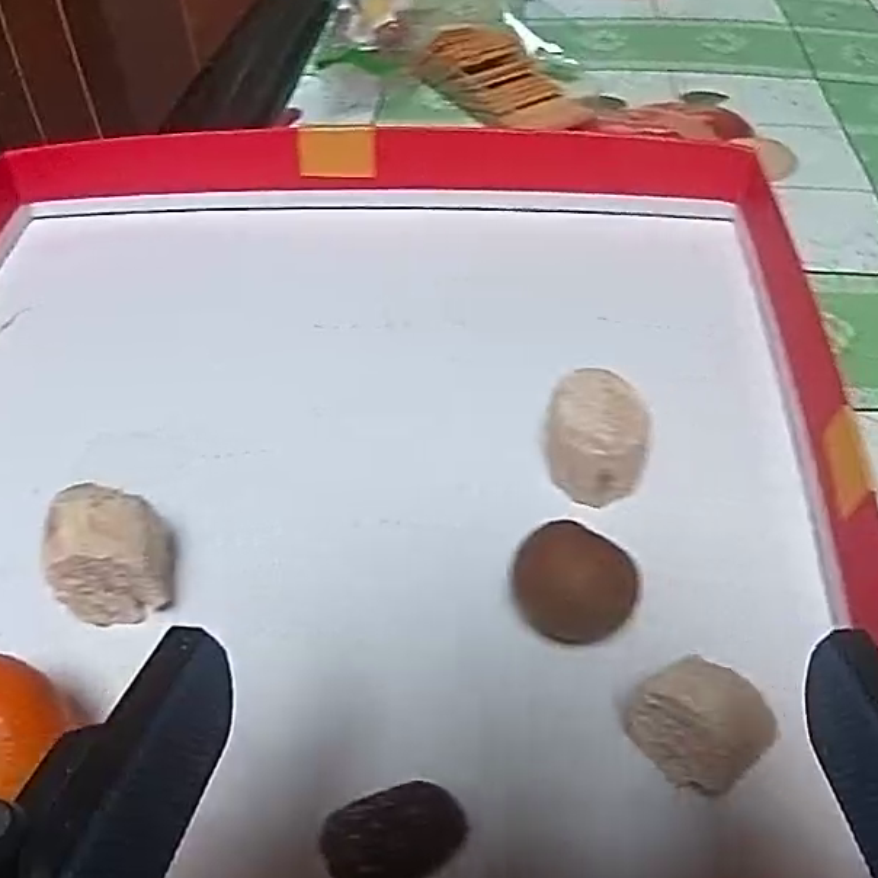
1. Suppose a gust pushed the dark date leftward in the camera's view. Would that bring it nearer to the brown round fruit at (573, 580) side to side?
no
2. In standard image coordinates, where y grows downward, which of the dark date or the brown round fruit at (573, 580) has the larger y value?
the dark date
3. If a person looks straight into the lens, is the brown round fruit at (573, 580) on their right side relative to the dark date?
no
4. Reading the image from its top edge downward, does the dark date come before the brown round fruit at (573, 580)?
no
